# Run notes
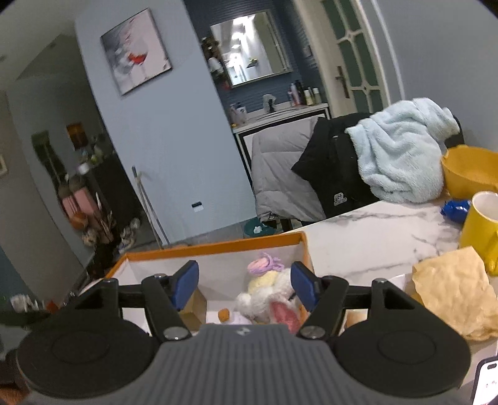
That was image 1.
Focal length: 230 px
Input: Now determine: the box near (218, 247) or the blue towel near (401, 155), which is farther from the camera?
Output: The blue towel
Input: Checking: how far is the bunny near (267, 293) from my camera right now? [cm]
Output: 23.6 cm
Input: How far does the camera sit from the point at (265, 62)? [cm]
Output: 193.5 cm
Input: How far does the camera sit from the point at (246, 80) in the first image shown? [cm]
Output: 193.6 cm
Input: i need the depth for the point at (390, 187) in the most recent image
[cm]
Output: 42.2 cm
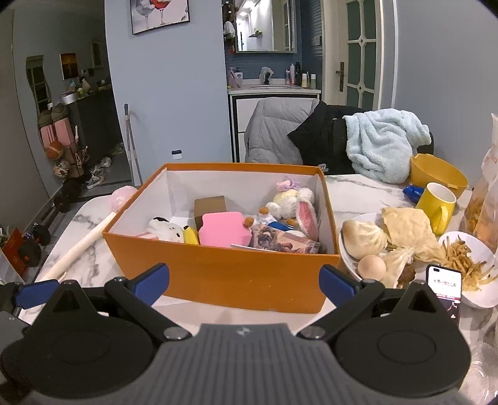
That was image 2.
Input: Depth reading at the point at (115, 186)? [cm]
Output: 220.1 cm
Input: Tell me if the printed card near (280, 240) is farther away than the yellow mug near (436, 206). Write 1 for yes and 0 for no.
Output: 0
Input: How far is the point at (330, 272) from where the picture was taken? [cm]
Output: 11.3 cm
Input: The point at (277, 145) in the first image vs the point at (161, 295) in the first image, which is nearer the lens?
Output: The point at (161, 295) in the first image
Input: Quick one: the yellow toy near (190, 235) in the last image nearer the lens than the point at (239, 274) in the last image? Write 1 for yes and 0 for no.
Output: 0
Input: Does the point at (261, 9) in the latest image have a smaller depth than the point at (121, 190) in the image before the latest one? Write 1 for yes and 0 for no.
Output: 1
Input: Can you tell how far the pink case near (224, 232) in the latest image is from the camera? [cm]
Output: 35.4 cm
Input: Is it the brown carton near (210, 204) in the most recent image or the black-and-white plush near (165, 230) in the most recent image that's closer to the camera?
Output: The black-and-white plush
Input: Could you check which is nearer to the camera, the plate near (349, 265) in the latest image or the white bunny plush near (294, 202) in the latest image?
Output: The plate
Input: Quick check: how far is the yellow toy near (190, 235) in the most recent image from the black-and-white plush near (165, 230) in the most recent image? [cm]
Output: 4.2 cm
